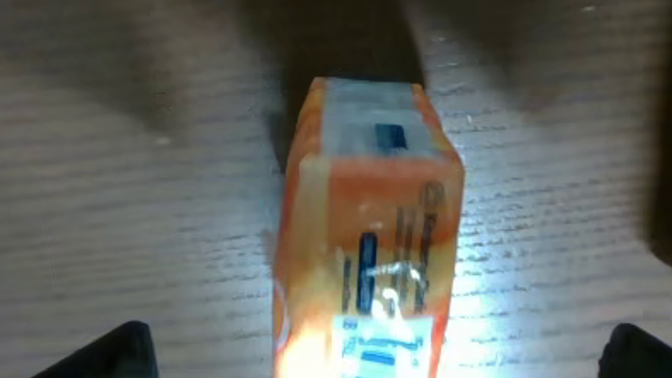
Operator: How far does point 324,110 lie from the point of view of this shot in mm? No need to be exact.
Robot: 104
Operator: Point 356,372 or point 70,129: which one is farther away from the camera?
Robot: point 70,129
Operator: how far is point 356,372 from point 532,195 in real life
Report lengths in mm. No need to be exact.
Robot: 71
Operator: I want to know how far point 642,139 is from point 324,110. Report lengths in mm. No need to be exact.
Robot: 82
